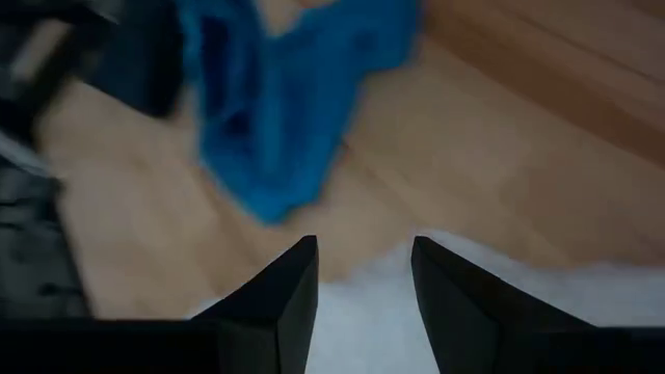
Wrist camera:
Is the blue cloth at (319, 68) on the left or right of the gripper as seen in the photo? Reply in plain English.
Confirmed: left.
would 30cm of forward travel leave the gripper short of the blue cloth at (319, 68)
no
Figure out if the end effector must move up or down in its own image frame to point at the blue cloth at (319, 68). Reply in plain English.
Head up to aim at the blue cloth at (319, 68).
